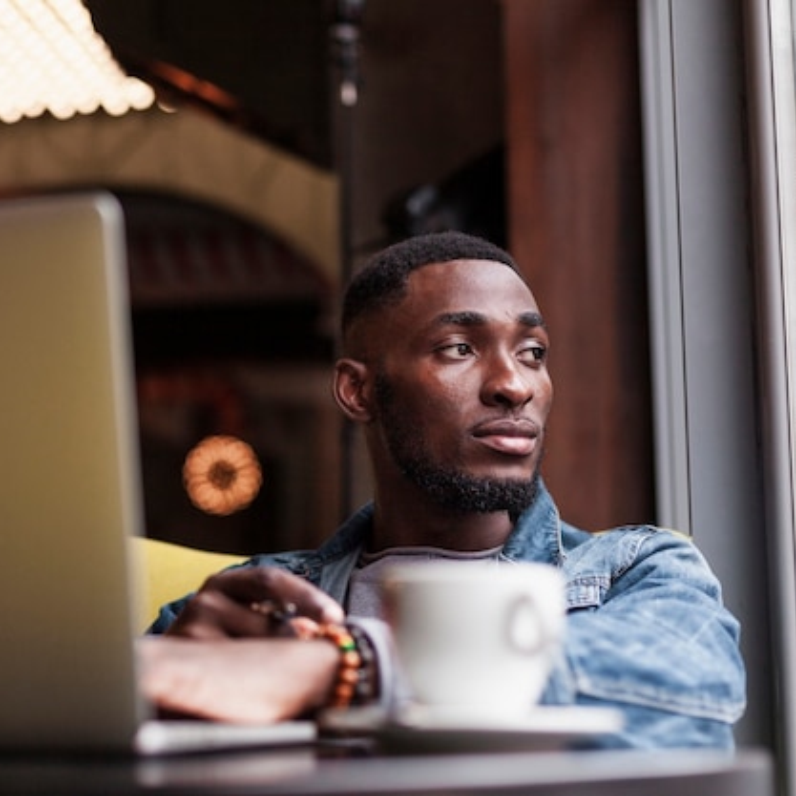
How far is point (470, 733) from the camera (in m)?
0.833
